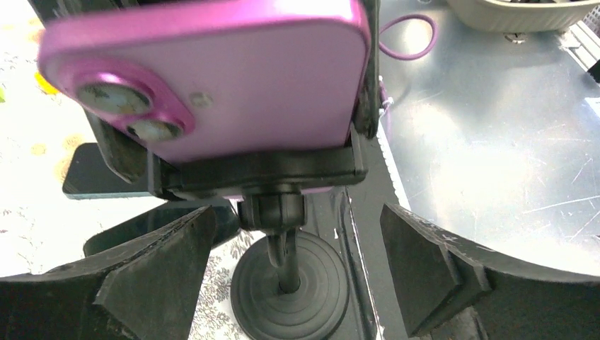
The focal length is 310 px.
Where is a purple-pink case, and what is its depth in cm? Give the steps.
Position in the image: (244, 67)
Endpoints: (66, 95), (365, 63)
Span in pixels = √((365 − 66)² + (95 − 63)²) = 301 px
True span ≈ 6.6 cm
Distance = focal length × true span / span in pixels = 310 × 6.6 / 301 = 6.8 cm
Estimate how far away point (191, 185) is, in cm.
11.4
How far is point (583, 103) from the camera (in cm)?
45.6
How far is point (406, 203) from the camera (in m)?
0.35
